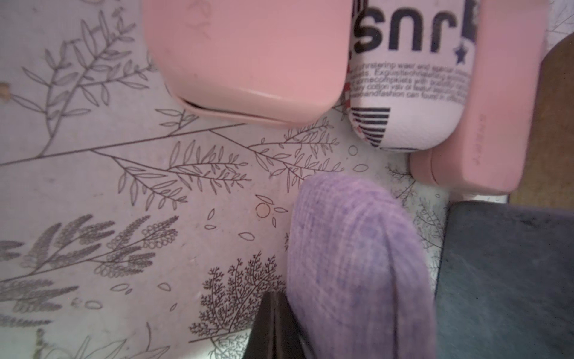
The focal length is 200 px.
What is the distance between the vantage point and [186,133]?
0.281 feet

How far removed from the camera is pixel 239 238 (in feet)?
0.319

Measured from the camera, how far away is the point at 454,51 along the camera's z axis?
0.284ft

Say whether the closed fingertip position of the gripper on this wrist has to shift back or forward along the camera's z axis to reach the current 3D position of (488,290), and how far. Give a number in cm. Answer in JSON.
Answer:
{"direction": "forward", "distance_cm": 3.0}

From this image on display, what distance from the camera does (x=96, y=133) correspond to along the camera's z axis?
0.245 feet

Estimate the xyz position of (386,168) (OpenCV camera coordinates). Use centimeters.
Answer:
(6.7, -1.0, 12.8)

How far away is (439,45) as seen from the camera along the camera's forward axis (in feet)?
0.279

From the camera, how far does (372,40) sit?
0.277 feet

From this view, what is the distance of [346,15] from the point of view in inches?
2.88

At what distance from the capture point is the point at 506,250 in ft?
0.394

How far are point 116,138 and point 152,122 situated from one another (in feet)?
0.045

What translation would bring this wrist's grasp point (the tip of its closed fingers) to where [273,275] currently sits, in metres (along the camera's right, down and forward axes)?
(-0.004, -0.006, 0.010)

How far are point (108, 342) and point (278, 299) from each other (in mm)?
71

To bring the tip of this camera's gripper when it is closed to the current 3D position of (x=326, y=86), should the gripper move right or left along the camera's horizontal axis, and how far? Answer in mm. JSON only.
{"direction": "right", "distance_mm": 17}

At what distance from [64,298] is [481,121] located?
20.6 centimetres

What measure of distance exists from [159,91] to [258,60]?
45mm

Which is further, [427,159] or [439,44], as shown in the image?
[427,159]

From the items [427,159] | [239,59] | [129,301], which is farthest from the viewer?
[427,159]

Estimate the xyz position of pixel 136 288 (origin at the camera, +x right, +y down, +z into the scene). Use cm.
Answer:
(-6.0, 4.0, 8.3)

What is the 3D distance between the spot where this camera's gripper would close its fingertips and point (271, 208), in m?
0.040

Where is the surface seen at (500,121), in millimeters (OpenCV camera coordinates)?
(127, -35, 116)

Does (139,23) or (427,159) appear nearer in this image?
(139,23)

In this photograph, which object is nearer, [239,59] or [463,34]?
[239,59]

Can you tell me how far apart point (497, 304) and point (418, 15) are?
15.6cm

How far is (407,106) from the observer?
0.089 meters

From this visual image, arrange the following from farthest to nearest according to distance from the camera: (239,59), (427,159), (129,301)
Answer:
(427,159), (129,301), (239,59)
